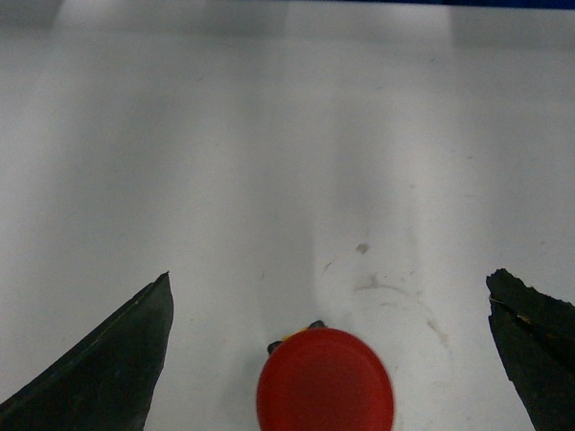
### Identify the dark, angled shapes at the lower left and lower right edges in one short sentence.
They appear to be the fingers of the gripper.

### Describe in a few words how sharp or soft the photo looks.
Slightly soft and blurry

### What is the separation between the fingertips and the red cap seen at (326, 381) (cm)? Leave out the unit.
2.5

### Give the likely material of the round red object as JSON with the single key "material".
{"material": "plastic"}

